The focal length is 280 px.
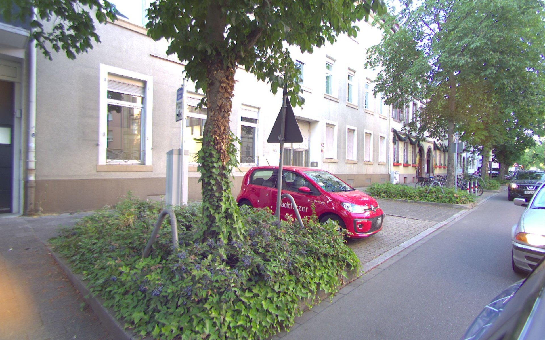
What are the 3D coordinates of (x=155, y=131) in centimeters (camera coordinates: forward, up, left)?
(867, 106, 350)

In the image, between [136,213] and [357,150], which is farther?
[357,150]

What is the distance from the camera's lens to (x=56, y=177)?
22.7ft

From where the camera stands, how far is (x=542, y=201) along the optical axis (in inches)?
207

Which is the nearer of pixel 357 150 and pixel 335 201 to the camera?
pixel 335 201

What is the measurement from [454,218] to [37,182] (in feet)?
37.3

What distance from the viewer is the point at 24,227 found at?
5469 mm

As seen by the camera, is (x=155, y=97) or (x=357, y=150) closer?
(x=155, y=97)

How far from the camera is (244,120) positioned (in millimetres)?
13881

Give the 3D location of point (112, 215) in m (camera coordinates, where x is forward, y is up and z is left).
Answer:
(5.02, -0.84, 2.79)

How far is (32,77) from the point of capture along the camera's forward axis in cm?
648

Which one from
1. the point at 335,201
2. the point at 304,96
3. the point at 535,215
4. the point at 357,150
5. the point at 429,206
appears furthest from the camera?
the point at 357,150

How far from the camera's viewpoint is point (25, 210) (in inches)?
254

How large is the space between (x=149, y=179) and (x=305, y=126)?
9176 millimetres

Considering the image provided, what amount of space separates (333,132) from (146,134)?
428 inches

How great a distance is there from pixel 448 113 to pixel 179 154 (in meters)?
28.9

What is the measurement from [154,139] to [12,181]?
3469 millimetres

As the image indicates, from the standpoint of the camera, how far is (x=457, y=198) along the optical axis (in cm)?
1120

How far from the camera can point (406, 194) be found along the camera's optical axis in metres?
12.9

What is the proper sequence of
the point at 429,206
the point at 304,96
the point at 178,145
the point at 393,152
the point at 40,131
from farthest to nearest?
the point at 178,145 → the point at 393,152 → the point at 429,206 → the point at 40,131 → the point at 304,96

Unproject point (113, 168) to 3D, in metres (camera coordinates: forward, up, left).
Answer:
(7.82, -0.05, 4.32)

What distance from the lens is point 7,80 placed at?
21.8 ft

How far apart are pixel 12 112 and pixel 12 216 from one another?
244 centimetres
